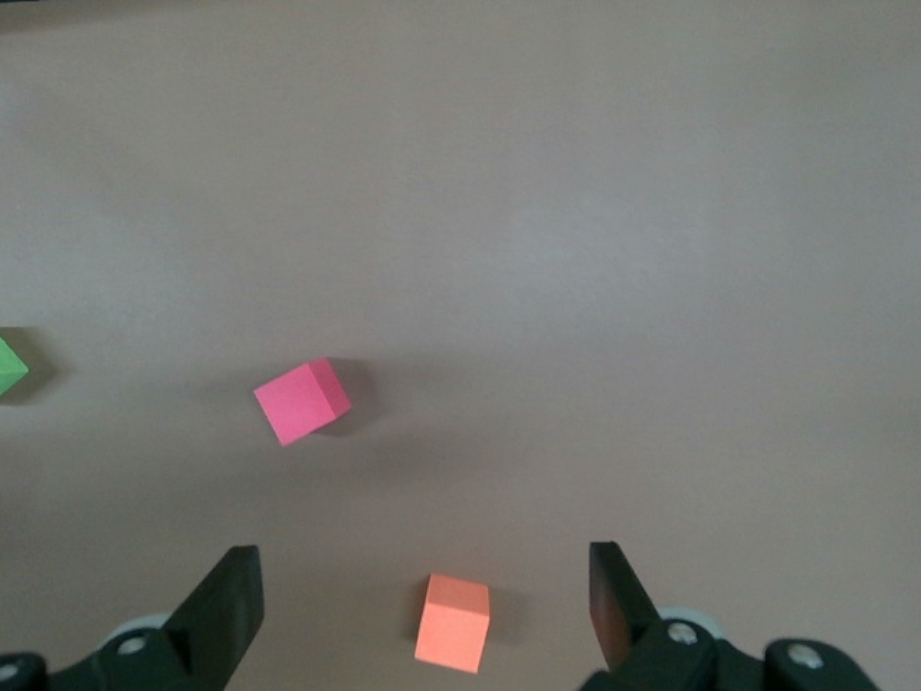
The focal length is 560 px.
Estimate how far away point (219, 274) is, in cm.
57.1
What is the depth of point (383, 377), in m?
0.574
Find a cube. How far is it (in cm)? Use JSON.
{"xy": [305, 399], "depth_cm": 51.0}
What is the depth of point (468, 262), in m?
0.561
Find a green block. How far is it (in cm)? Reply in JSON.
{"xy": [15, 367], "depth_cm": 56.5}
